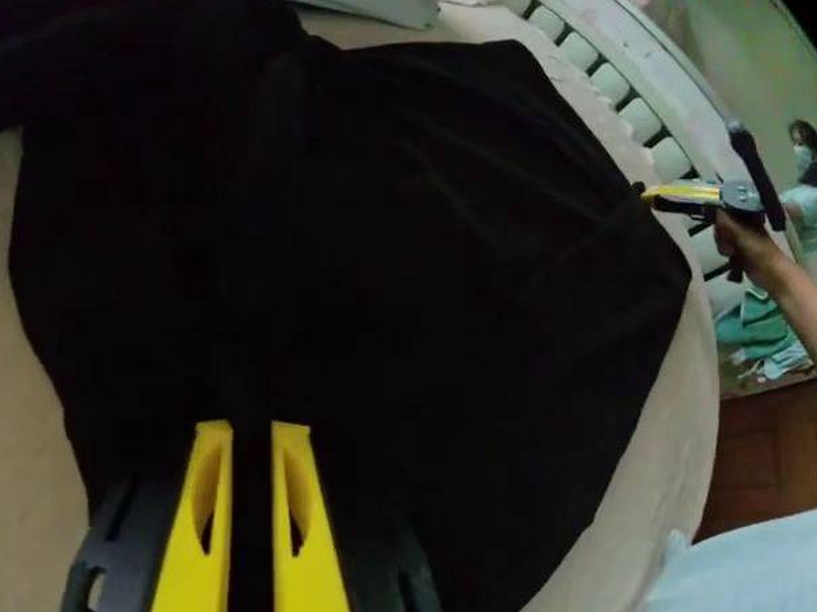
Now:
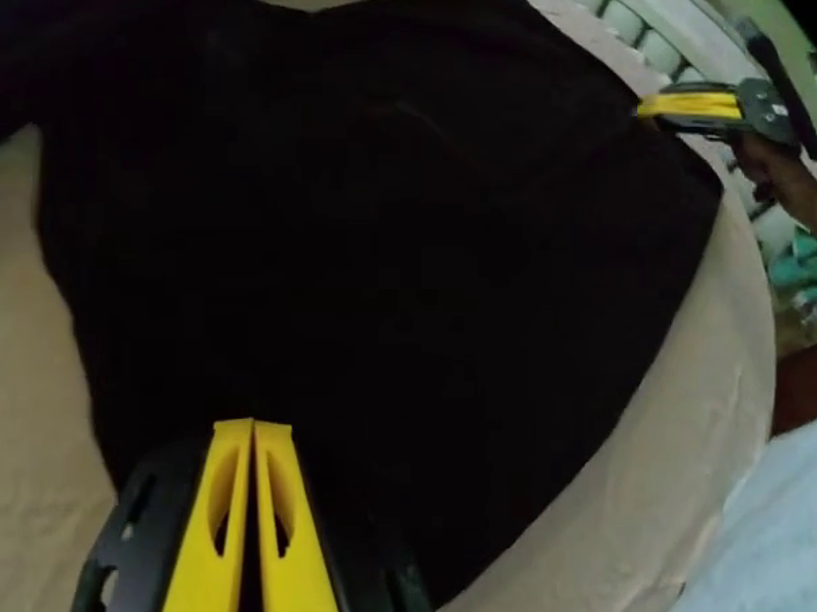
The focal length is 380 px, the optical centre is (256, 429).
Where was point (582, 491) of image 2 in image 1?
[552, 578]
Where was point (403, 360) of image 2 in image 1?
[423, 478]
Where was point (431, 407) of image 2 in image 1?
[442, 521]
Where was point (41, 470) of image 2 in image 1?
[35, 589]
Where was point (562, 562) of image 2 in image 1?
out of view
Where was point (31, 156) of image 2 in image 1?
[5, 172]
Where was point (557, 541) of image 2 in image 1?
out of view
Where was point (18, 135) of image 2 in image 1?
out of view
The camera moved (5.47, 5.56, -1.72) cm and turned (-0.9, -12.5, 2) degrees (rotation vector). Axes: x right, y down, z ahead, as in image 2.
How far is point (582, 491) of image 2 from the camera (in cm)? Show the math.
In image 1: (552, 578)
Lens distortion: too large to triangulate
Estimated depth ~ 17.2 cm
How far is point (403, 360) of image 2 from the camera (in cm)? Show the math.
In image 1: (423, 478)
Lens distortion: too large to triangulate
Estimated depth ~ 18.7 cm
